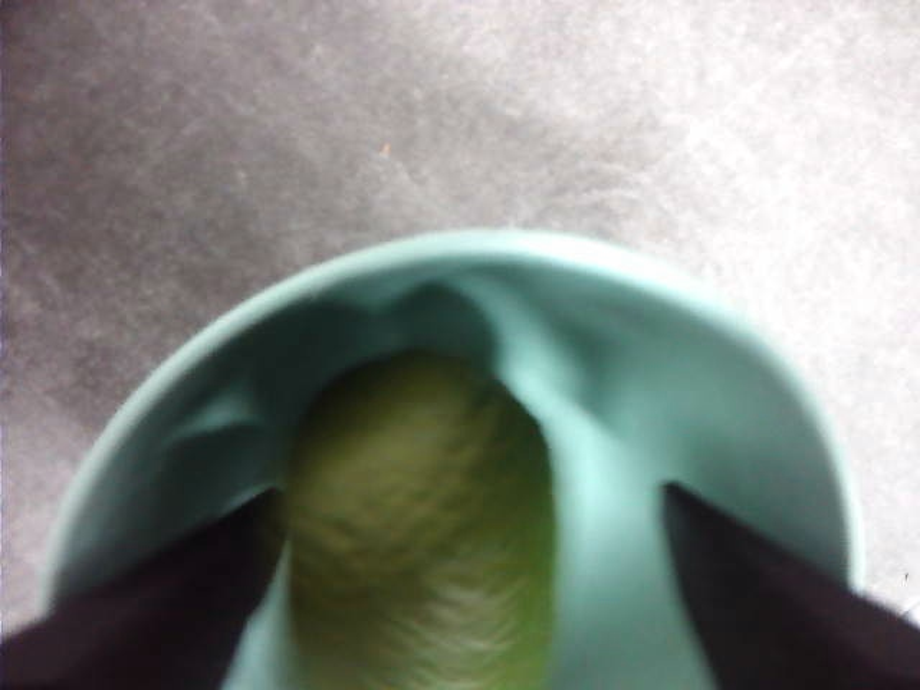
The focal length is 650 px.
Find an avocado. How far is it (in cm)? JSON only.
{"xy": [417, 525], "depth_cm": 10.0}
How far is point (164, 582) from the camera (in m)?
0.087
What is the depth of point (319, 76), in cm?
13.0
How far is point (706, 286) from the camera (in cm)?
15.1
